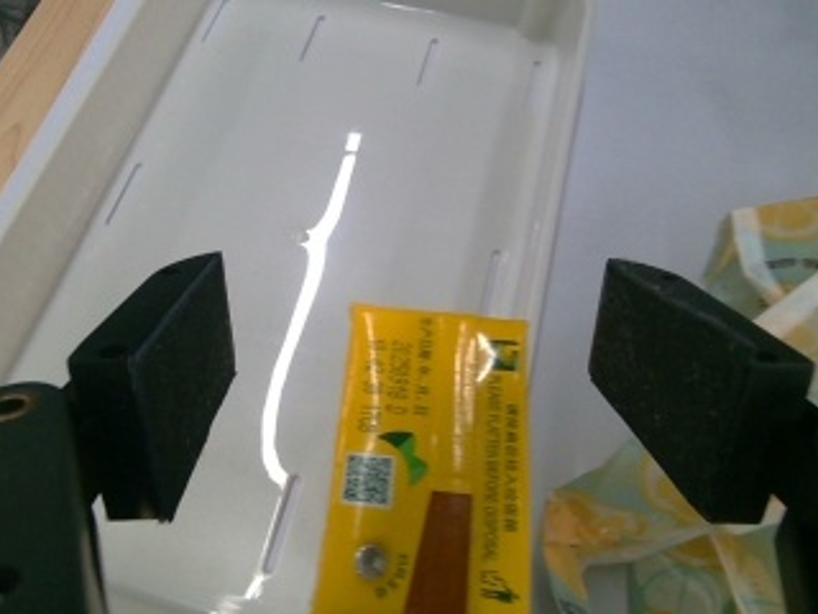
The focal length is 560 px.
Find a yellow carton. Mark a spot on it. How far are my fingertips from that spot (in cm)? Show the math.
Where the fingertips would meet: at (400, 283), depth ≈ 10.8 cm
Yellow carton: at (435, 448), depth ≈ 11.1 cm
Ahead = object depth - fingertip depth = 11.1 - 10.8 = 0.3 cm
Right of the fingertips ≈ 0.7 cm
Down from the fingertips ≈ 3.3 cm
Straight-line distance = √(ahead² + right² + down²) = √(0.3² + 0.7² + 3.3²) = 3.4 cm
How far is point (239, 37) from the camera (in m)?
0.293
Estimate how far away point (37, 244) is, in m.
0.228
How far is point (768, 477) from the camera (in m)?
0.077
